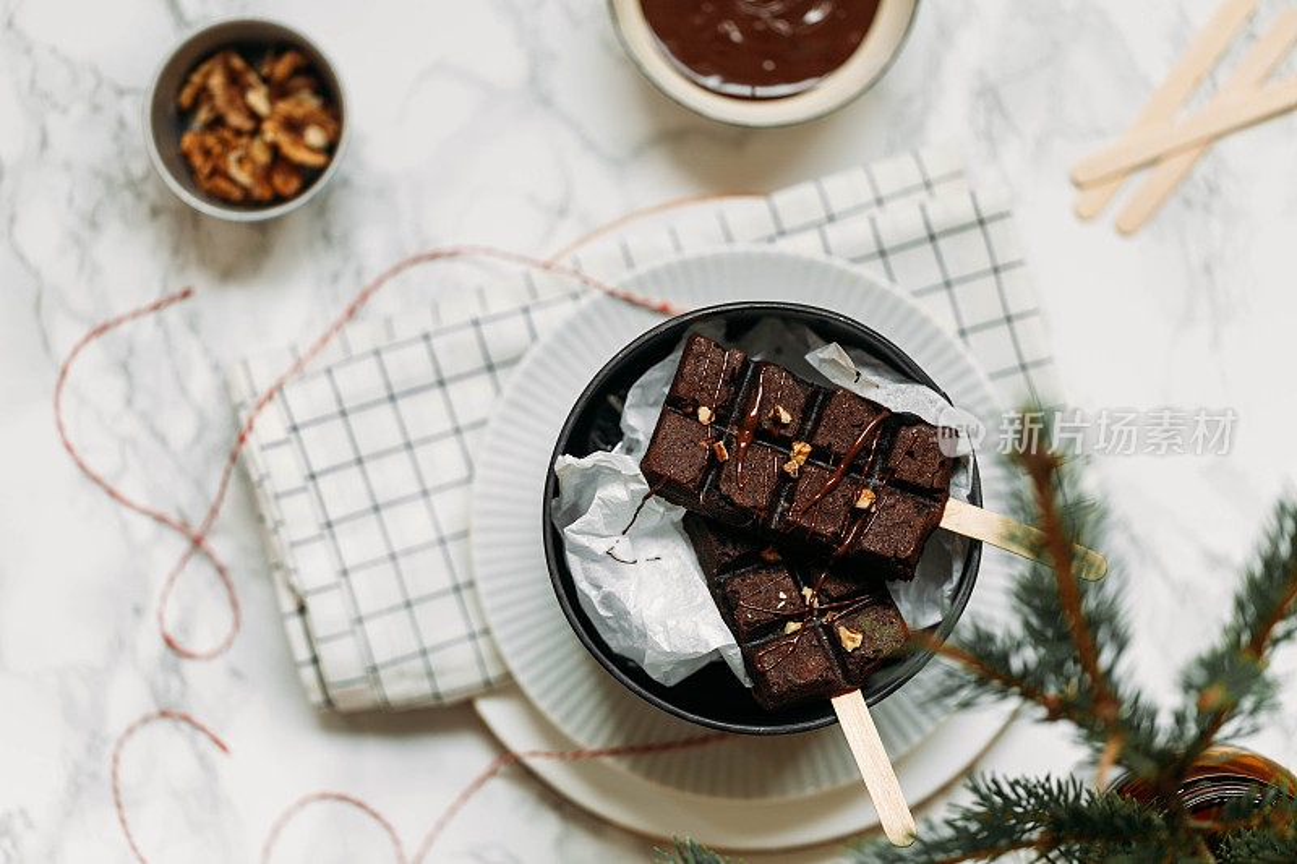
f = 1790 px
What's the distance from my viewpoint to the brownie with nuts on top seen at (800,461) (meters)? about 0.665 m
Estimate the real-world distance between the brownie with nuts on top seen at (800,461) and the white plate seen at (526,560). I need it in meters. about 0.132 m
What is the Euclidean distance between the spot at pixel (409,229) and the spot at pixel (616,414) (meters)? about 0.160 m
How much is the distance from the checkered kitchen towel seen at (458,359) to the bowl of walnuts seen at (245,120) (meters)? about 0.146 m
